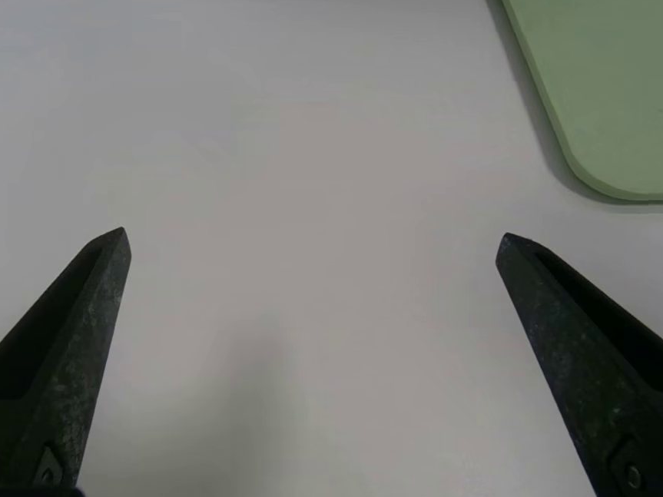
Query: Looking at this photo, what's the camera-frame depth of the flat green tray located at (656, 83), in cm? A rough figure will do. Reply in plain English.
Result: From the lens, the flat green tray located at (656, 83) is about 38 centimeters away.
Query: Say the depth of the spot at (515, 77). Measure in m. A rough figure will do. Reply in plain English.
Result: In this image, the depth of the spot at (515, 77) is roughly 0.38 meters.
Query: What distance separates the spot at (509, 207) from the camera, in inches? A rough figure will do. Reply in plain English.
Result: The camera sees the spot at (509, 207) at a depth of 12 inches.
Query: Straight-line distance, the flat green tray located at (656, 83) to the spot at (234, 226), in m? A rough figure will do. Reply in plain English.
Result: Going straight from the flat green tray located at (656, 83) to the spot at (234, 226) covers 0.32 meters.
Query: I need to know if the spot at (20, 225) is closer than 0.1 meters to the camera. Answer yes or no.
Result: No.
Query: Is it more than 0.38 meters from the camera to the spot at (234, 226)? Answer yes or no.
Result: No.
